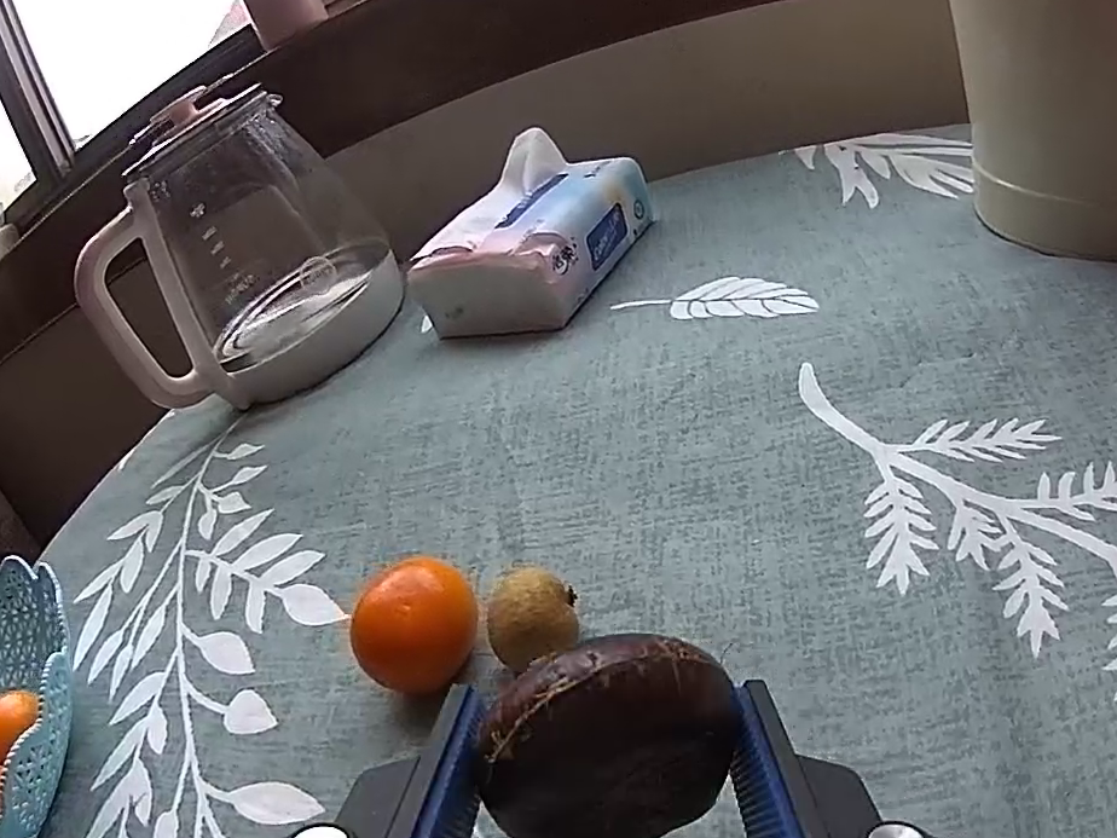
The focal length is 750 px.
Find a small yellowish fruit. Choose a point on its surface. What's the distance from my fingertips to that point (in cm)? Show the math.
Where the fingertips would meet: pixel (613, 719), depth ≈ 12.9 cm
Small yellowish fruit: pixel (533, 617), depth ≈ 20.0 cm
Forward = object depth − fingertip depth = 20.0 − 12.9 = 7.1 cm
Right of the fingertips ≈ -2.1 cm
Down from the fingertips ≈ -0.8 cm
Straight-line distance = √(forward² + right² + down²) = √(7.1² + (-2.1)² + (-0.8)²) = 7.4 cm
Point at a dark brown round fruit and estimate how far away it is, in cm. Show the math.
Position in the image: (609, 762)
Edge pixels: (481, 794), (735, 699)
Span in the image = √((735 − 481)² + (794 − 699)²) = 271 px
Actual span ≈ 3.9 cm
Distance from the camera = focal length × actual span / span in the image = 750 × 3.9 / 271 = 10.8 cm
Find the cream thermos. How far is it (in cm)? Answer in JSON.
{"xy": [1075, 18], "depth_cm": 20.8}
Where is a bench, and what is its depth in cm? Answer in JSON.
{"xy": [857, 562], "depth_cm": 20.1}
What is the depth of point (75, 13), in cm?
58.6
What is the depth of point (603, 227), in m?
0.388
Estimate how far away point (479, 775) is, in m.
0.103
